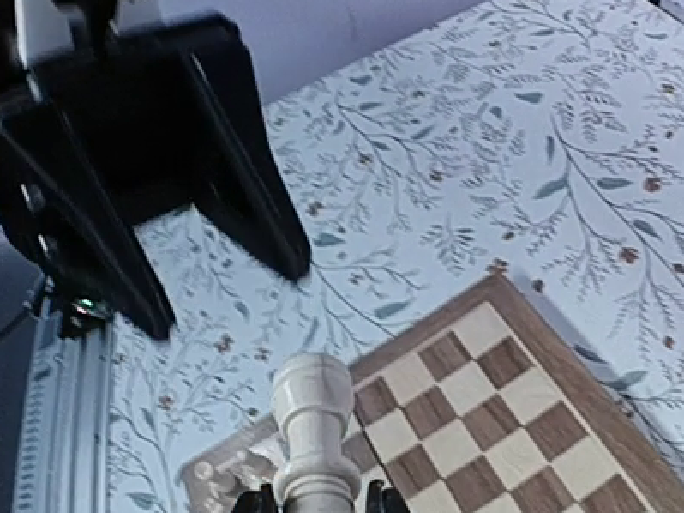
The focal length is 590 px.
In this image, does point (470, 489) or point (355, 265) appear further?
point (355, 265)

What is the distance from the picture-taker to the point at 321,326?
49.1cm

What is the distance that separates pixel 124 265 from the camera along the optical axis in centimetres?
13.8

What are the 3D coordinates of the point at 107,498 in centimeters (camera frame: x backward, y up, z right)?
(-45.8, -21.6, -20.3)

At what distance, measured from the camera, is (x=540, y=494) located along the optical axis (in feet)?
1.026

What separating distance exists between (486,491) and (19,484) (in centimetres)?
45.5

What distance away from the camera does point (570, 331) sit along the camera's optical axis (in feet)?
1.298

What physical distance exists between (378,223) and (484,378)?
204mm

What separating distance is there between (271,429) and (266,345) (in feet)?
0.333

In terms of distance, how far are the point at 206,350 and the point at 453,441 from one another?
25.9cm

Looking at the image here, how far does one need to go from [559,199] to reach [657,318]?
0.139 m

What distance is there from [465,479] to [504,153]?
0.309 m

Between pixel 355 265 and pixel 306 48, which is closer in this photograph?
pixel 355 265

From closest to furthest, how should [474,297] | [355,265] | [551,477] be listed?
[551,477]
[474,297]
[355,265]

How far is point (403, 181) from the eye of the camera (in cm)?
56.0

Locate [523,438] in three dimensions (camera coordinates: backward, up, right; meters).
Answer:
(-0.339, -0.113, 0.112)

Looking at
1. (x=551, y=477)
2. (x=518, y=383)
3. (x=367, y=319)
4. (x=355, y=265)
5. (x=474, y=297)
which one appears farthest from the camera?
(x=355, y=265)

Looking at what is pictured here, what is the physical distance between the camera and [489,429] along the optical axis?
1.156 feet

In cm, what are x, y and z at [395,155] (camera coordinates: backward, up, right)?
(-58.6, 10.2, 5.4)

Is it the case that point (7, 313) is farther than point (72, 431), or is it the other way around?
point (7, 313)

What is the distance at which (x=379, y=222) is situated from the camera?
0.538m

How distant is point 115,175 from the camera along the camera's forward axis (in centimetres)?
18.8

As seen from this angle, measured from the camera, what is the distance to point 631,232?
42.0 cm
